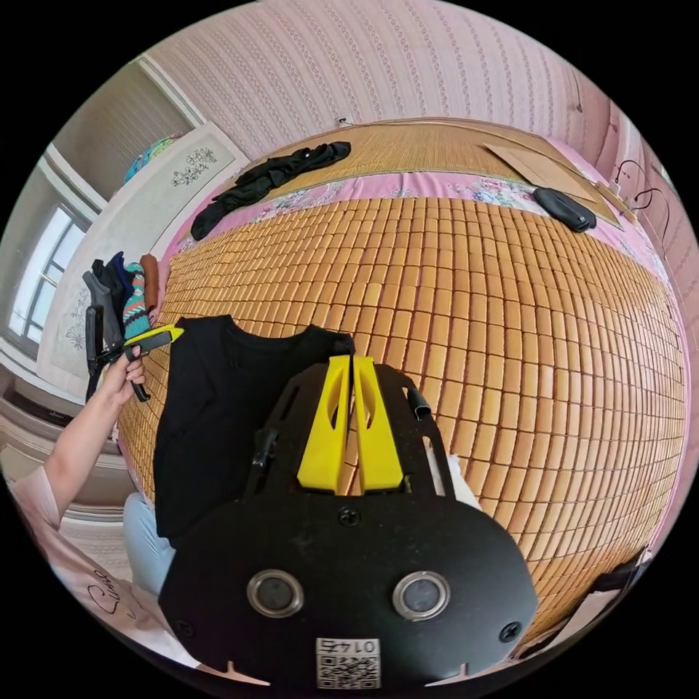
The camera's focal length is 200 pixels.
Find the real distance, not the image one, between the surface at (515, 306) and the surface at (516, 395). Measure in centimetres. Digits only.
12.0
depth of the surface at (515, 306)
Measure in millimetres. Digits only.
217
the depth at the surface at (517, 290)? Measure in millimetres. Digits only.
222
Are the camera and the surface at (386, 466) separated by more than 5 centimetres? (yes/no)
yes
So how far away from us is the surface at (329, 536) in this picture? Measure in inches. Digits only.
1.5
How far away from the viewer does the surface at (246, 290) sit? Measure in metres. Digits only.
0.382
